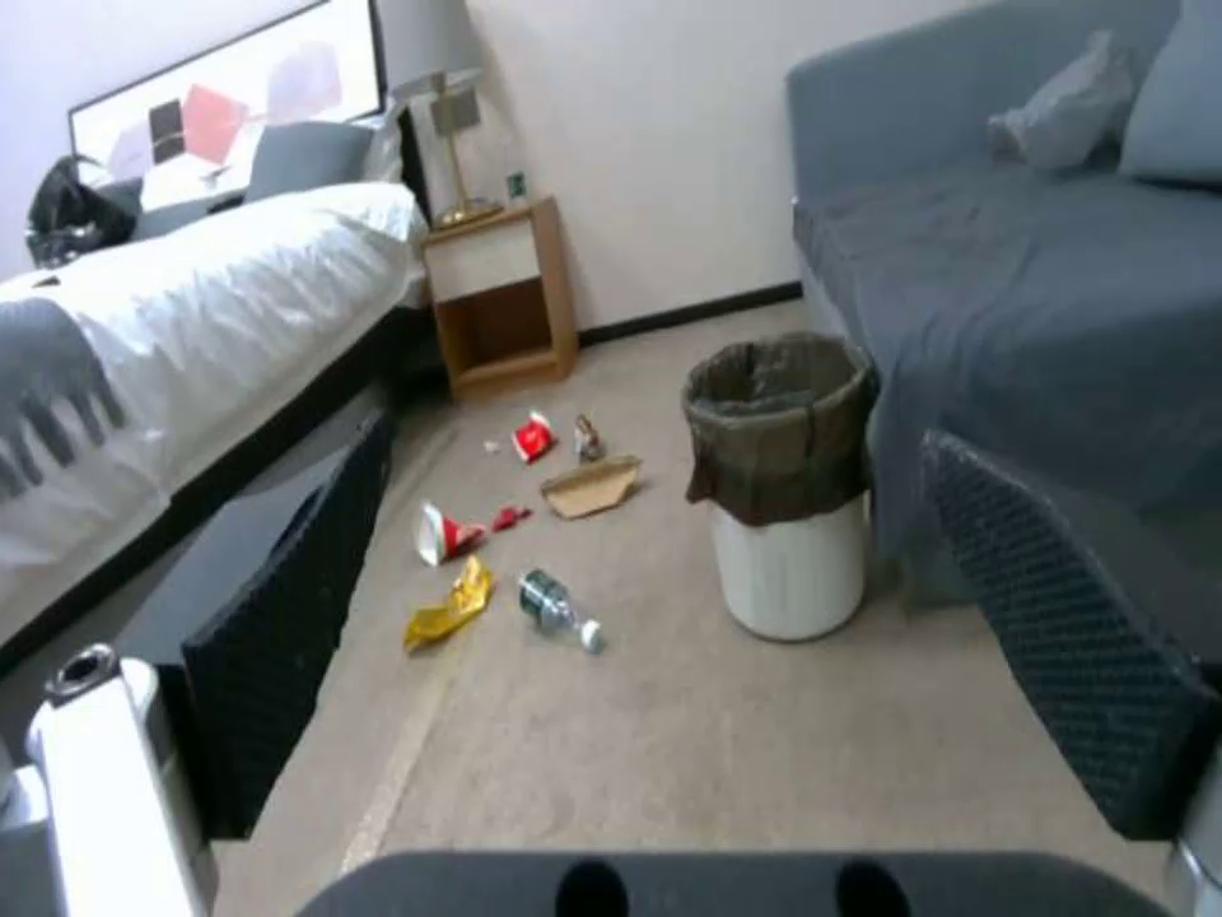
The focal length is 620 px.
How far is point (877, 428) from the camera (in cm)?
70.6
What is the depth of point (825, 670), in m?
0.767
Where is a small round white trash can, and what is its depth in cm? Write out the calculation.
Location: (791, 575)
Opposite edges: (719, 572), (865, 567)
Size in the image = √((865 - 719)² + (572 - 567)²) = 146 px
True size ≈ 19.2 cm
Depth = focal length · true size / size in the image = 620 · 19.2 / 146 = 81.5 cm
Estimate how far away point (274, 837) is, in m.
0.770
